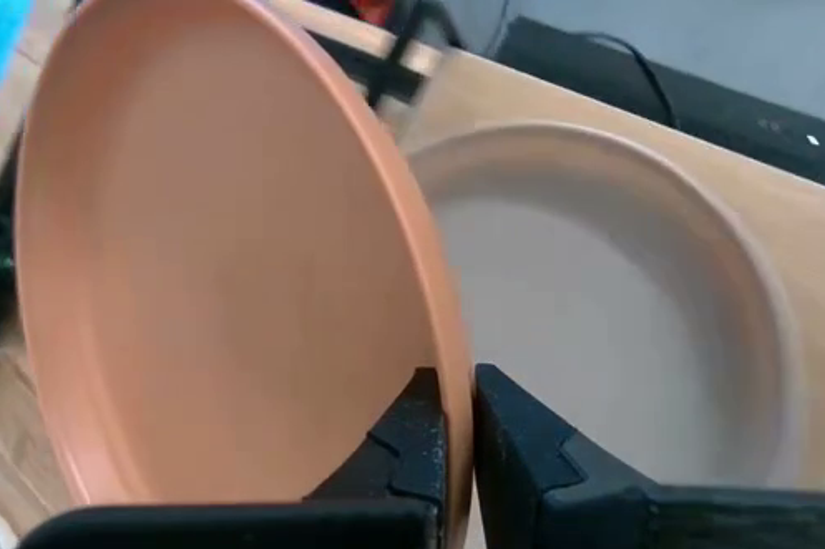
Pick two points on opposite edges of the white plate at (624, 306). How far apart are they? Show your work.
Real size ≈ 16.8 cm
Edge pixels: (413, 154), (794, 413)
Size in the image = √((794 − 413)² + (413 − 154)²) = 461 px
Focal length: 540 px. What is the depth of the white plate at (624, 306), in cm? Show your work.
Distance = focal length × real size ÷ size in the image = 540 × 16.8 ÷ 461 = 19.7 cm
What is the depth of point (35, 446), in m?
0.54
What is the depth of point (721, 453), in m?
0.18
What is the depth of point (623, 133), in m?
0.20
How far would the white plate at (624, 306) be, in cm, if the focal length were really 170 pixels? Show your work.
Distance = focal length × real size ÷ size in the image = 170 × 16.8 ÷ 461 = 6.2 cm
